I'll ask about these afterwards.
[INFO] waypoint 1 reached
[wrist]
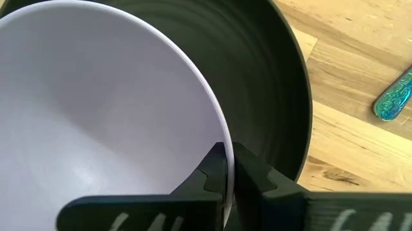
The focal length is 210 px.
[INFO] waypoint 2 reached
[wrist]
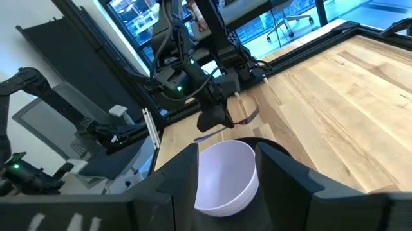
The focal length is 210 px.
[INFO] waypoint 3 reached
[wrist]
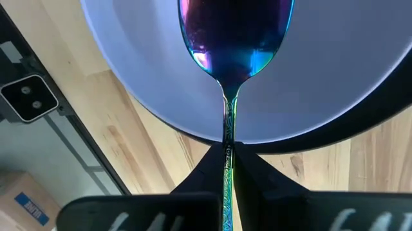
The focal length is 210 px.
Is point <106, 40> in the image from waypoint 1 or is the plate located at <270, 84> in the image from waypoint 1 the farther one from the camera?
the plate located at <270, 84> in the image from waypoint 1
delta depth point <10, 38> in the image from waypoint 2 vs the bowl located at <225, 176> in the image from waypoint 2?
208.7 cm
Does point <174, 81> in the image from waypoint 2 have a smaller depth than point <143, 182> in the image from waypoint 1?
no
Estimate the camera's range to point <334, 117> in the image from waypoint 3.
10.5 cm
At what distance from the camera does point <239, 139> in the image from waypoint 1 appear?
17.7 cm
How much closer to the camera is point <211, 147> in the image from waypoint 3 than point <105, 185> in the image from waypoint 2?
152.7 cm
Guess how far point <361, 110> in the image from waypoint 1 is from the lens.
16.7 cm
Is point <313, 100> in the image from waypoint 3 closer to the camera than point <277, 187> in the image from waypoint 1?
no
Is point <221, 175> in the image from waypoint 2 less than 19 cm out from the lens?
no
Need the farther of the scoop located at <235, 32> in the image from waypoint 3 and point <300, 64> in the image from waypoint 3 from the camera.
point <300, 64> in the image from waypoint 3
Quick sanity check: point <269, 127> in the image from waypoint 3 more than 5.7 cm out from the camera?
yes
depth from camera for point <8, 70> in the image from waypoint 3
21.9 cm
